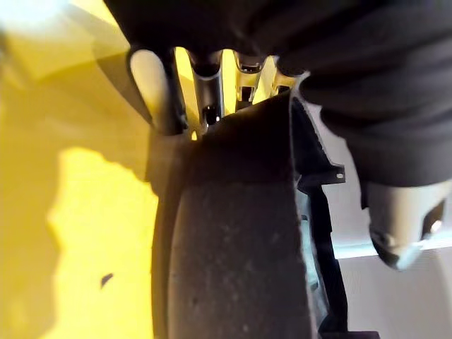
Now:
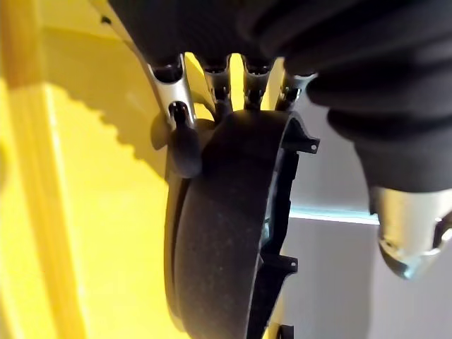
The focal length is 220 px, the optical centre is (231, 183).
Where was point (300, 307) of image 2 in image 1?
out of view
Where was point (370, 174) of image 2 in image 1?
on the gripper
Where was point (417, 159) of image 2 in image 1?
on the gripper
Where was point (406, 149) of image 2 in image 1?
on the gripper
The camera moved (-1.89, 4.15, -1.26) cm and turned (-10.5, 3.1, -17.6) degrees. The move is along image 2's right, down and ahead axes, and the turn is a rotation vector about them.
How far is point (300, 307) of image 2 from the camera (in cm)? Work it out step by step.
Same point in image 1: out of view, so can't triangulate
Depth ≈ 80.2 cm
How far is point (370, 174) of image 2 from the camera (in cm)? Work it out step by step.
Same point in image 1: it moves with the camera, so can't triangulate
Depth ≈ 6.3 cm
